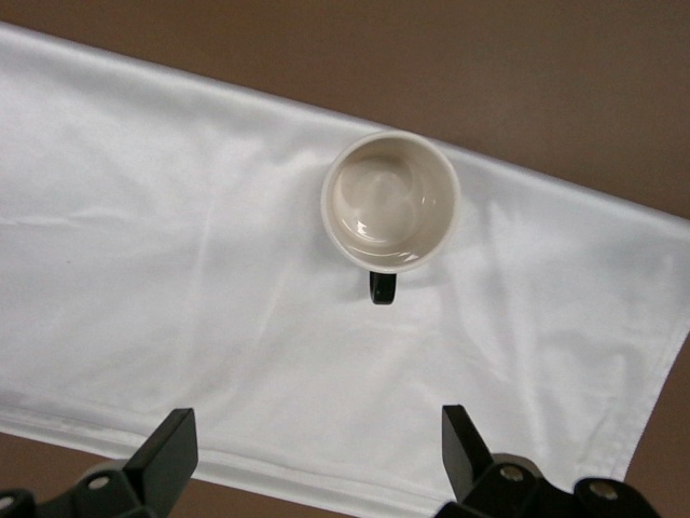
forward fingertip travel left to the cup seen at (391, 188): 21 centimetres.
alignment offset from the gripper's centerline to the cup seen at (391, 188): Right by 5 centimetres; up by 10 centimetres.
